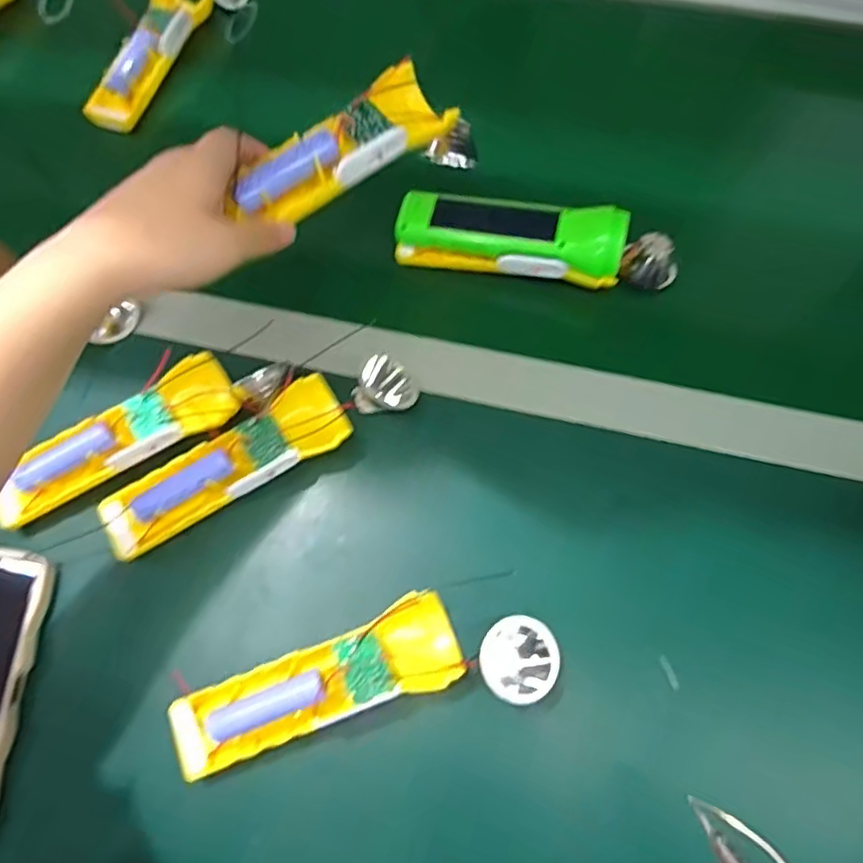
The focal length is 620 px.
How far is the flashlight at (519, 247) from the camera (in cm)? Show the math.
Edge pixels: (395, 233), (675, 256)
Real size ≈ 20.7 cm
Size in pixels = √((675 − 395)² + (256 − 233)²) = 281 px
Distance from the camera = focal length × real size ÷ size in pixels = 620 × 20.7 ÷ 281 = 45.7 cm
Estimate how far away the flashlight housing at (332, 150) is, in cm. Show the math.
Edge pixels: (234, 215), (419, 86)
Real size ≈ 13.2 cm
Size in pixels = √((419 − 234)² + (215 − 86)²) = 226 px
Distance from the camera = focal length × real size ÷ size in pixels = 620 × 13.2 ÷ 226 = 36.2 cm
